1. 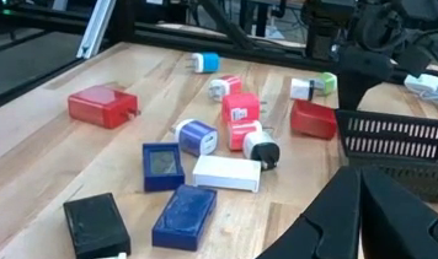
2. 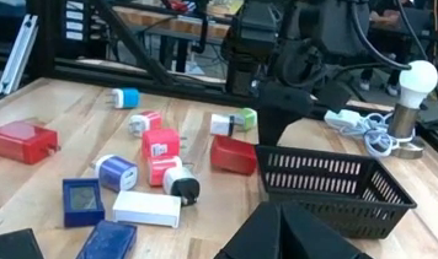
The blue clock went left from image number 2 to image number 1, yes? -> No.
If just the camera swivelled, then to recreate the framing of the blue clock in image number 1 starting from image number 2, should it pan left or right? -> Left.
